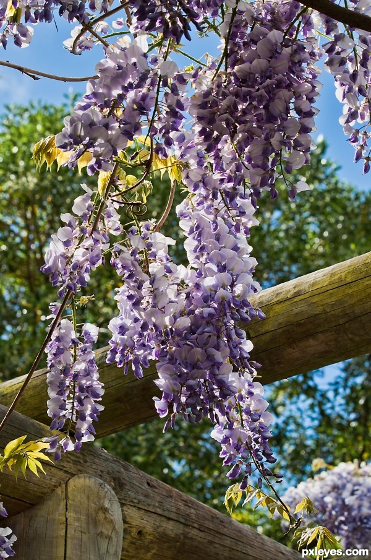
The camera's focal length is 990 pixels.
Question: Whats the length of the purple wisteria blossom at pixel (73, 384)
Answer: Probably 18 cm.

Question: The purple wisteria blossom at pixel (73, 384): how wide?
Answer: Just about 7 cm.

